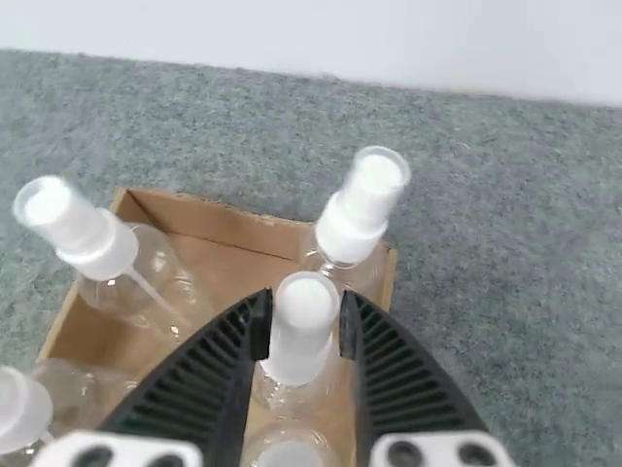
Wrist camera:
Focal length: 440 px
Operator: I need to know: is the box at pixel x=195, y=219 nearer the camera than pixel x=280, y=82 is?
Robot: yes
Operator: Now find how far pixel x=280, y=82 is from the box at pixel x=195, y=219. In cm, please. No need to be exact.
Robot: 15 cm
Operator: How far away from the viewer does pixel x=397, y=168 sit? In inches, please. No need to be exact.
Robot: 6 in
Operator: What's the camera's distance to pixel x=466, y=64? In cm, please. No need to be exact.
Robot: 33 cm
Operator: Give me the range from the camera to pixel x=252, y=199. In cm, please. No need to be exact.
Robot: 32 cm
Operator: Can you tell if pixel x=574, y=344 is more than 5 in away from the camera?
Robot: yes
